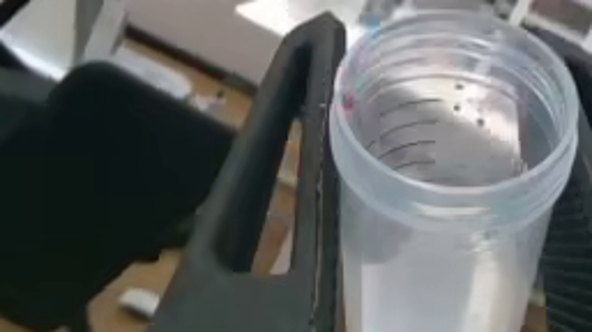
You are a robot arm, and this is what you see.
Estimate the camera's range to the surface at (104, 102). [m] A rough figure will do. The surface at (104, 102) has a depth from the camera of 0.85 m.
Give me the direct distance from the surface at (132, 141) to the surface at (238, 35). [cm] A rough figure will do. The real-world distance between the surface at (132, 141) and the surface at (238, 35) is approximately 237 cm.
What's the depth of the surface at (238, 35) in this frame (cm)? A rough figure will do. From the lens, the surface at (238, 35) is about 319 cm away.
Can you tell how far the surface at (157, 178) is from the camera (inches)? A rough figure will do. From where the picture was taken, the surface at (157, 178) is about 36 in away.
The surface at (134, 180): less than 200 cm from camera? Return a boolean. true
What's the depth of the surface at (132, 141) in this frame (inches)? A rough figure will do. In camera coordinates, the surface at (132, 141) has a depth of 35 in.
